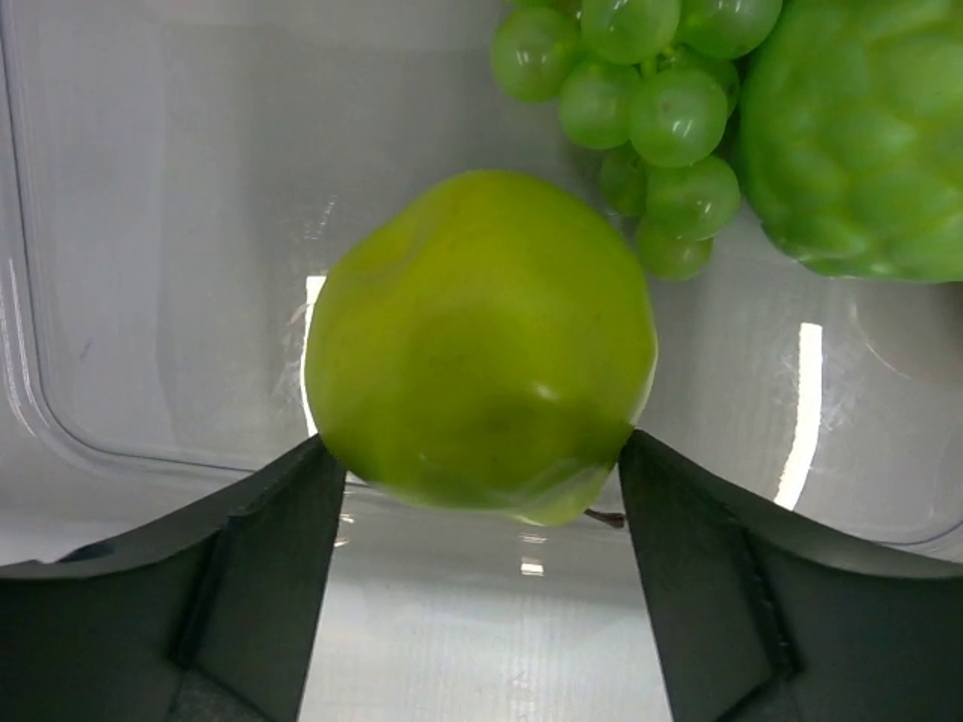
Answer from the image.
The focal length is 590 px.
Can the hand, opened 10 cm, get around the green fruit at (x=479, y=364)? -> Yes
